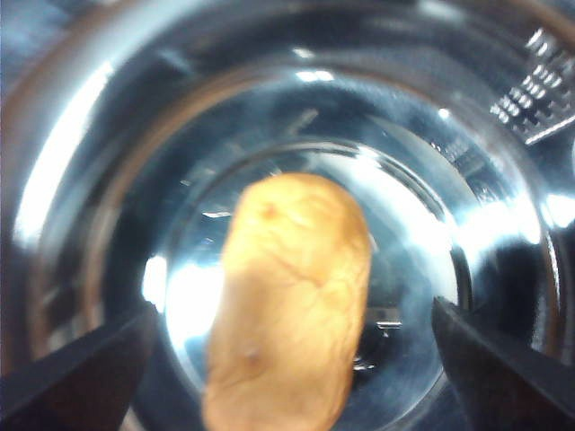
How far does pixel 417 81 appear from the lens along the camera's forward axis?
14.7cm

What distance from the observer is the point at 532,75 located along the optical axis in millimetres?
114

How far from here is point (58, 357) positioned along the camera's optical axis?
0.087 m

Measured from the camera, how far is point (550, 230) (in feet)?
0.447

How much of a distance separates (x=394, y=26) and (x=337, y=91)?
3.7cm

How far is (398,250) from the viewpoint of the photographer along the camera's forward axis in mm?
186

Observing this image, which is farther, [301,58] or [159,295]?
[159,295]

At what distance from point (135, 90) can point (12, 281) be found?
79mm

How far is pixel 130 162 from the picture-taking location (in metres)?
0.166

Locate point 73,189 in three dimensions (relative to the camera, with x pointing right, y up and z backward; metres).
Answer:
(-0.083, 0.009, -0.152)

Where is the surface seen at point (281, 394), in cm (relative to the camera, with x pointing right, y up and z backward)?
(-0.4, -5.3, -11.9)

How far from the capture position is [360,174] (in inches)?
7.37

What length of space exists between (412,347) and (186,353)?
0.336ft

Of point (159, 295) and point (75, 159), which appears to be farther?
point (159, 295)

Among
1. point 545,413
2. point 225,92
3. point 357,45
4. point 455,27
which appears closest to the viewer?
point 545,413

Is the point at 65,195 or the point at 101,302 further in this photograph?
the point at 101,302

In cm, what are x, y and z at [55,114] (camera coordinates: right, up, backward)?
(-7.6, 3.2, -13.0)

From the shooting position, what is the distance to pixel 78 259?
0.165m

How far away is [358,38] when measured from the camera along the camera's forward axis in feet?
0.453

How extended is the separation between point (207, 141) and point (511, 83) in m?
0.117

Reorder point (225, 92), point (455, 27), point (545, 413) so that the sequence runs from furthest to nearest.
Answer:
1. point (225, 92)
2. point (455, 27)
3. point (545, 413)
